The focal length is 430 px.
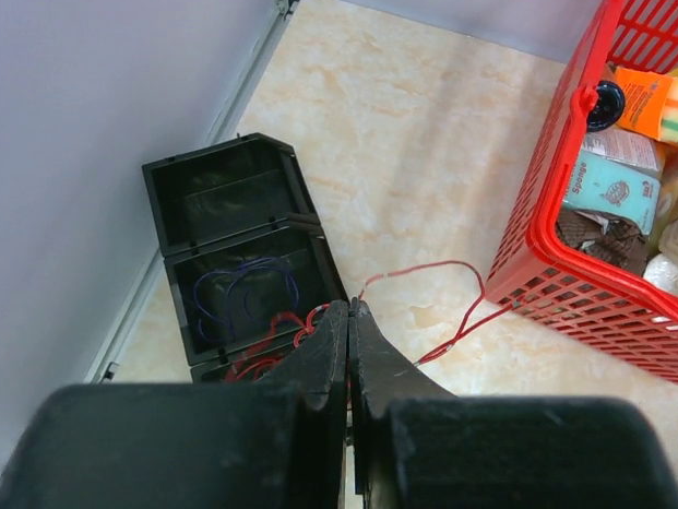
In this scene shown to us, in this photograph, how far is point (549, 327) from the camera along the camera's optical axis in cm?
51.9

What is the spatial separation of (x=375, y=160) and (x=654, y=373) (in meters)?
0.431

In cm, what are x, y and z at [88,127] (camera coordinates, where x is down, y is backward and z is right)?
(-12.4, -41.6, -24.3)

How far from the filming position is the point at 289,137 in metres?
0.604

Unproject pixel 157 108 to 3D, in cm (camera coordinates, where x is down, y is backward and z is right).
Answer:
(-17.3, -50.7, -21.5)

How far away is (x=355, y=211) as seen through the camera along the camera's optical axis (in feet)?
1.858

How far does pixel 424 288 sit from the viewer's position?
533 millimetres

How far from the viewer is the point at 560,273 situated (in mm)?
337

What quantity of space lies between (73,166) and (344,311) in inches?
15.63

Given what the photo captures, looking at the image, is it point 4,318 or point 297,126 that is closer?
point 4,318

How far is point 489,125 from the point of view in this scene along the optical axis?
61.5cm

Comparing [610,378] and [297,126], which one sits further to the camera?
[297,126]

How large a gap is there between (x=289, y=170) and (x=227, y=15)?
247 mm

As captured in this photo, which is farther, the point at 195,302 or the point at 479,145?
the point at 479,145

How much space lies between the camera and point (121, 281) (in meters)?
0.544

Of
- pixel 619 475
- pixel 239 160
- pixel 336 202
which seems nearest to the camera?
pixel 619 475

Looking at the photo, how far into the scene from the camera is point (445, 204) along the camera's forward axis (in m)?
0.572

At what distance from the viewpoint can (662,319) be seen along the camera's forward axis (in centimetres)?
34.6

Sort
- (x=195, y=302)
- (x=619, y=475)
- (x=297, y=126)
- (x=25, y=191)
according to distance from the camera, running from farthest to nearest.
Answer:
(x=297, y=126) > (x=195, y=302) > (x=25, y=191) > (x=619, y=475)

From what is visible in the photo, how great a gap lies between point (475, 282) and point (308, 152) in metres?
0.285

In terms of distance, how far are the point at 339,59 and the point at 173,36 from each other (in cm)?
25.5

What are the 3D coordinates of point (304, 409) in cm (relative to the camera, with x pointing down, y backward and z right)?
(1.5, -4.1, -0.3)
